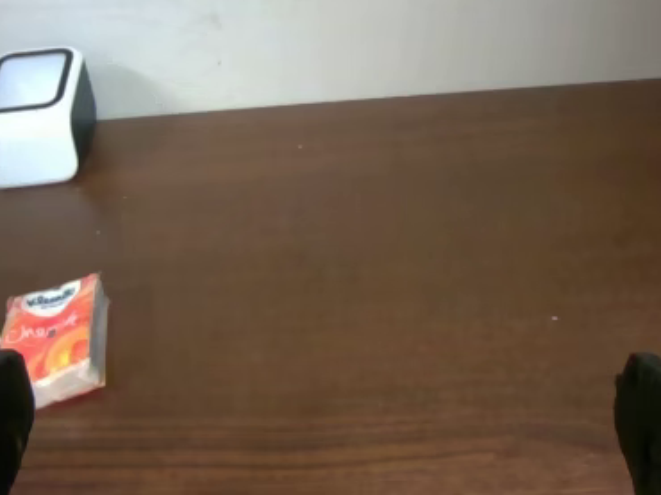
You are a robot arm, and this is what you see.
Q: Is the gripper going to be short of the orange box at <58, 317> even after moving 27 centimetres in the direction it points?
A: No
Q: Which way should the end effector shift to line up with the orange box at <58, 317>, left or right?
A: Left
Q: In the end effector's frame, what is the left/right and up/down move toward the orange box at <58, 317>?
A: 14.7 centimetres left, 13.9 centimetres down
